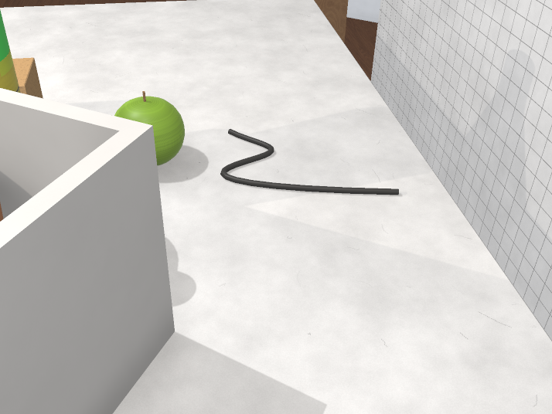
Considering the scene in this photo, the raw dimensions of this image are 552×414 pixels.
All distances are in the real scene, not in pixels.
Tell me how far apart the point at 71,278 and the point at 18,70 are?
38.4 cm

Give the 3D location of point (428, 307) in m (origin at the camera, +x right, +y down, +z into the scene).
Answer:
(0.117, 0.077, 0.475)

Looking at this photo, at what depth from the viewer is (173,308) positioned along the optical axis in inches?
18.37

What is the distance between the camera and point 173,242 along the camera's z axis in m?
0.530

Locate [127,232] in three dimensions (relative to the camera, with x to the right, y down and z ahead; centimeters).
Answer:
(-8.5, 1.4, 35.1)

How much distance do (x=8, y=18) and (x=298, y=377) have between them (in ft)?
2.646

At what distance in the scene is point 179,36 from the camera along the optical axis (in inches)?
35.96

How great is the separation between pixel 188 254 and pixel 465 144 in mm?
483

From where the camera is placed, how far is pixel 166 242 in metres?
0.530

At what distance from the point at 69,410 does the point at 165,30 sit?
2.312ft

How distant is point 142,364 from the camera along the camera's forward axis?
0.413m

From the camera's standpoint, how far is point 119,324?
1.215 feet

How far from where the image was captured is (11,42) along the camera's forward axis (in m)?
0.884

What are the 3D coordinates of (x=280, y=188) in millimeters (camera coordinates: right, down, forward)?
(4, -18, 595)

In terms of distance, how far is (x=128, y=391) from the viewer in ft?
1.327

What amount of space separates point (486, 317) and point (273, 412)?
7.19 inches

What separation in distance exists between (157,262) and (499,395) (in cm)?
24.1

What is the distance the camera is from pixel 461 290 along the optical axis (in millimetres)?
491
